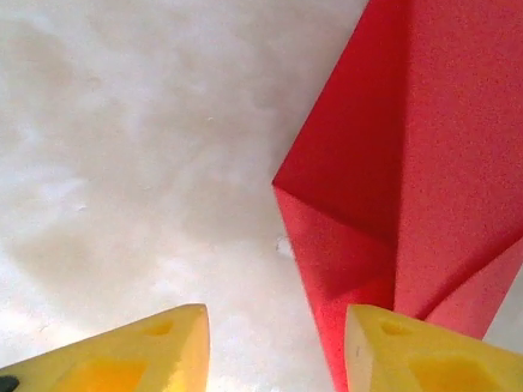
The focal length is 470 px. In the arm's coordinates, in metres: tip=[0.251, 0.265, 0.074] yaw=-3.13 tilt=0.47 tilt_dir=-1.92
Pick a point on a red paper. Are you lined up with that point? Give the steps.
Red paper: pixel (410, 184)
Where the gripper would land: (240, 246)
Offset right in the image ≈ 0.063 m
Offset up in the image ≈ 0.021 m
Image right, in the arm's axes = (cos(yaw), sin(yaw)) = (cos(-3.13), sin(-3.13)) = (-1.000, -0.012)
Image up, in the arm's axes = (-sin(yaw), cos(yaw)) = (0.012, -1.000)
Move = offset right * image right + offset up * image up = 0.063 * (-1.000, -0.012) + 0.021 * (0.012, -1.000) = (-0.063, -0.022) m
Goal = tip + move = (0.251, 0.265) + (-0.063, -0.022) = (0.188, 0.243) m
Distance to move = sqrt((-0.063)^2 + (-0.022)^2) = 0.067 m
Lined up (within 0.02 m)? 0.067 >= 0.02, so no
